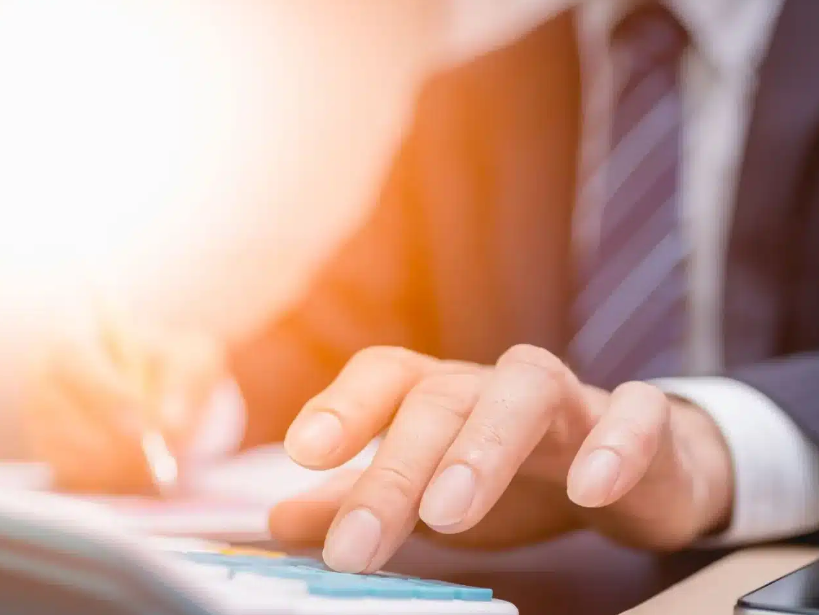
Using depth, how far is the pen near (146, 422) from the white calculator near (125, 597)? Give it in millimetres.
380
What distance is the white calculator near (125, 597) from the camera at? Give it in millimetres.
289
